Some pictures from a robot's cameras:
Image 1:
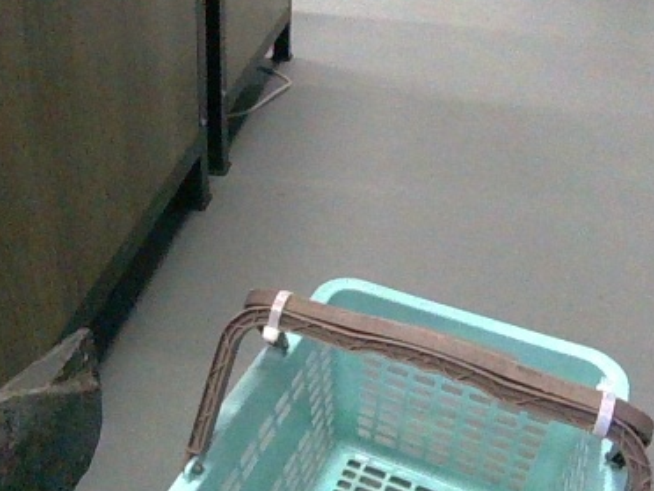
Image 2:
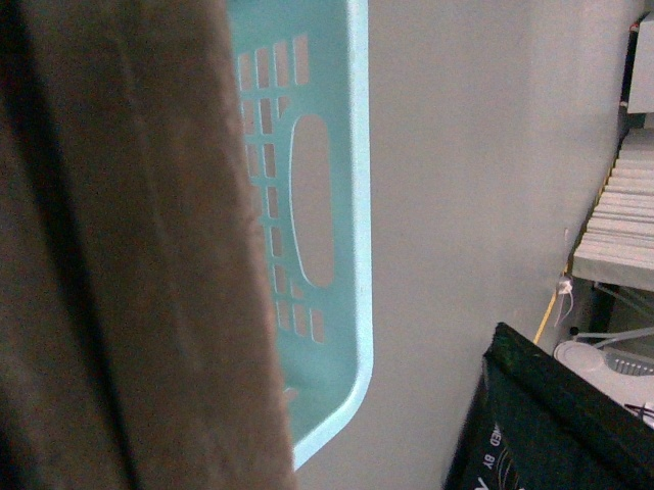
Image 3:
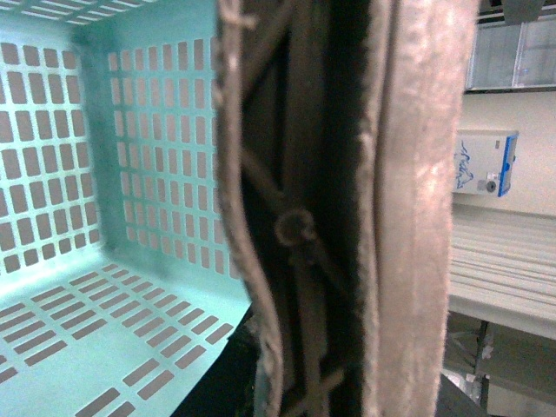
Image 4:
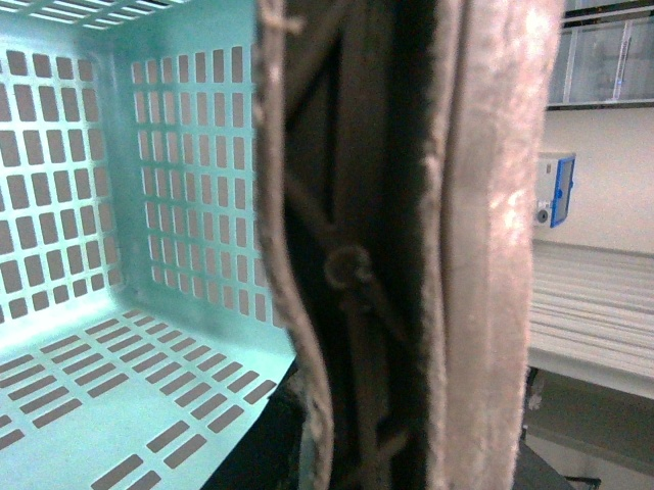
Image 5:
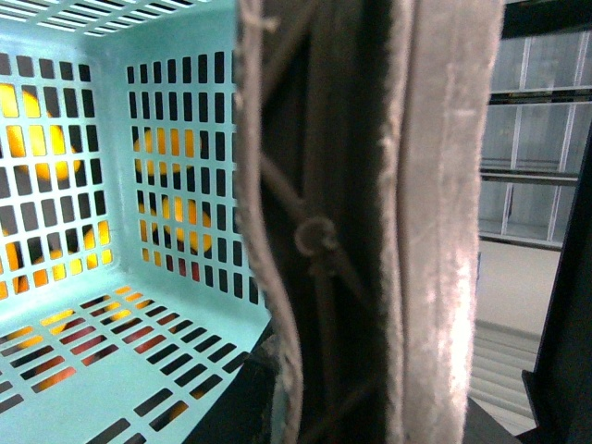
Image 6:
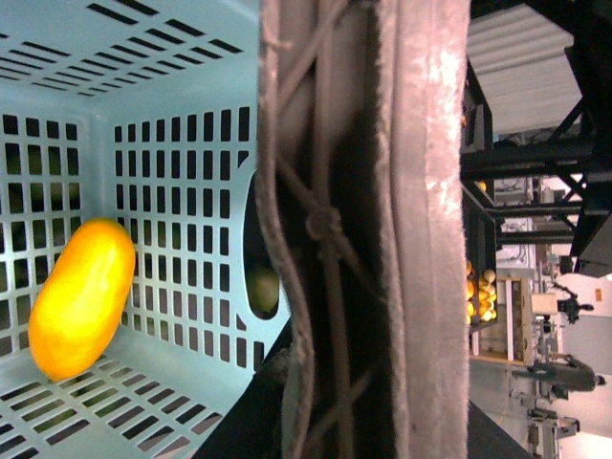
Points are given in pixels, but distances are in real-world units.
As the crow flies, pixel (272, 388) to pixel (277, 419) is 7 millimetres.
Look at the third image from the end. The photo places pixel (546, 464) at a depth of 59 millimetres.
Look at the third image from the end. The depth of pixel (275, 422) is 65 millimetres.
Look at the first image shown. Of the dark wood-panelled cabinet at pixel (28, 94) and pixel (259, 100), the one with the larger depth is pixel (259, 100).
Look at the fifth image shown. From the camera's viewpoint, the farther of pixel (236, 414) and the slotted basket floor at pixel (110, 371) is the slotted basket floor at pixel (110, 371).
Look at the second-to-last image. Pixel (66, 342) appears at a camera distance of 278 millimetres.
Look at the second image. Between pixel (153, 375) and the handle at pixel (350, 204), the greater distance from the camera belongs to the handle at pixel (350, 204).
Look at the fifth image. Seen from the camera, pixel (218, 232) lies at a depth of 291 millimetres.
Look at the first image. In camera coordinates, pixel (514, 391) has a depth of 420 millimetres.
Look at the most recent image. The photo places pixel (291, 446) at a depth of 56 millimetres.
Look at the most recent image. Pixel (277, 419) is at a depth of 61 millimetres.
